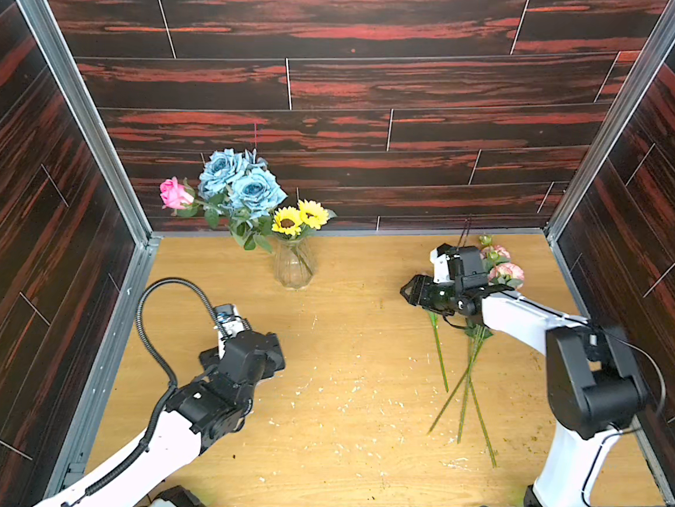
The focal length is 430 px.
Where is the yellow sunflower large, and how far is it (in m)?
(286, 220), 0.964 m
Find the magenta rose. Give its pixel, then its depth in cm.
(174, 195), 74.4 cm
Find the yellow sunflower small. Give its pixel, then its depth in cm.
(314, 214), 96.2 cm
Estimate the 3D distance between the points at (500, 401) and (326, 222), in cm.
53.9
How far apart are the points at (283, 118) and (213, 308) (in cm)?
48.9
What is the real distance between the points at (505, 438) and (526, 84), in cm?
74.3
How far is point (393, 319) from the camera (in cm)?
105.1
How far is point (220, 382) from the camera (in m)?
0.61
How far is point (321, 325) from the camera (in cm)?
103.6
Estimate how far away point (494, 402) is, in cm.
91.9
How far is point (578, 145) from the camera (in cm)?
104.7
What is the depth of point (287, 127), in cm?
98.1
